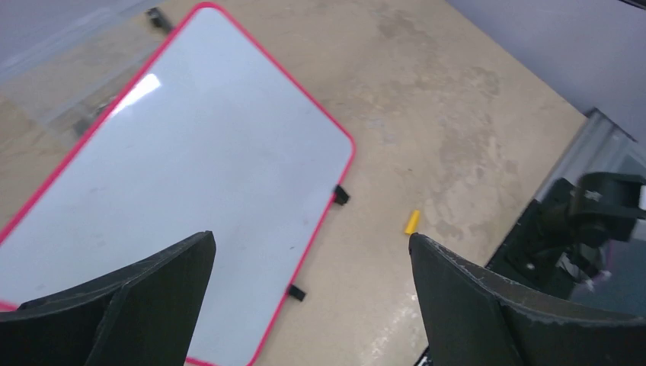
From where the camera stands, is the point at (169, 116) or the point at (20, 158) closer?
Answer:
The point at (169, 116).
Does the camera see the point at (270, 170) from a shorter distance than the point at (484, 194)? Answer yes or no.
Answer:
Yes.
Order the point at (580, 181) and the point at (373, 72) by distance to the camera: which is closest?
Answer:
The point at (580, 181).
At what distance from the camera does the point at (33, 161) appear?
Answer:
~448 millimeters.
